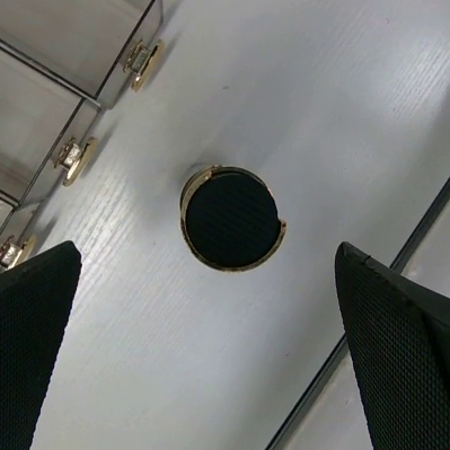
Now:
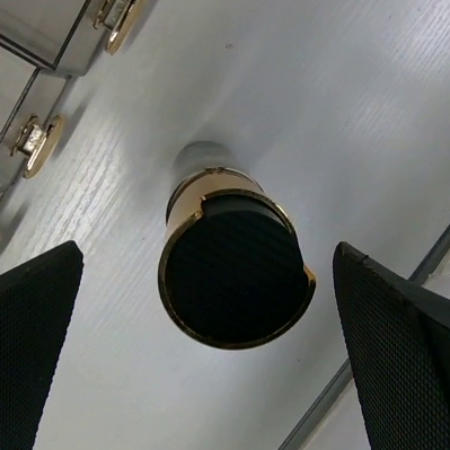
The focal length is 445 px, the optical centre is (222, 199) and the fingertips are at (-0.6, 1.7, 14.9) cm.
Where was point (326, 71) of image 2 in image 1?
[304, 108]
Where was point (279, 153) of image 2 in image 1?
[266, 172]
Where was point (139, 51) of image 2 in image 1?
[156, 89]
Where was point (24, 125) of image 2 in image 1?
[66, 144]
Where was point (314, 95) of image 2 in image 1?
[294, 126]
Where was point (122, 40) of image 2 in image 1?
[144, 80]
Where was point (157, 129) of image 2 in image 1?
[168, 152]
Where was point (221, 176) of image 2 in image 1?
[221, 167]
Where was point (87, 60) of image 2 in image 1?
[115, 96]
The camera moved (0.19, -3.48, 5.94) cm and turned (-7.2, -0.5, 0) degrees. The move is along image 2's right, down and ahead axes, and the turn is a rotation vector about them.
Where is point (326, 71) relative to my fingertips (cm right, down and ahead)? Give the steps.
In image 1: (304, 108)
Lens distortion: small
Without the rotation = (304, 108) rotated by (7.2, 0.5, 0) degrees = (311, 48)
Shift in y = 48 − 71 = -23 px
Pixels from centre = 48 − 199 = -151 px
Depth = (focal length × move down − pixels from centre × move ahead) / shift = (445 × (-3.48) − (-151) × 5.94) / (-23) = (-1548.6 − (-896.94)) / (-23) = -651.66 / (-23) = 28.3 cm
Right of the camera = (x − centre x) × depth / focal length = (326 − 222) × 28.3 / 445 = 6.6 cm
Down from the camera = (y − centre y) × depth / focal length = (71 − 199) × 28.3 / 445 = -8.1 cm
From the fingertips = (right, down, depth) − fingertips = (6.6, -8.1, 28.3) − (-0.6, 1.7, 14.9) = (7.2, -9.8, 13.4) cm
Between the fingers? no
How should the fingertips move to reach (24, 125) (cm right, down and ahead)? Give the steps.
In image 1: (66, 144)
Lens distortion: small
Without the rotation = (66, 144) rotated by (7.2, 0.5, 0) degrees = (67, 86)
Shift in x = 67 − 24 = 43 px
Pixels from centre = 67 − 222 = -155 px
Depth = (focal length × move right − pixels from centre × move ahead) / shift = (445 × 0.19 − (-155) × 5.94) / 43 = (84.55 − (-920.7)) / 43 = 1005.25 / 43 = 23.4 cm
Right of the camera = (x − centre x) × depth / focal length = (24 − 222) × 23.4 / 445 = -10.4 cm
Down from the camera = (y − centre y) × depth / focal length = (125 − 199) × 23.4 / 445 = -3.9 cm
From the fingertips = (right, down, depth) − fingertips = (-10.4, -3.9, 23.4) − (-0.6, 1.7, 14.9) = (-9.8, -5.6, 8.5) cm
Between the fingers? no
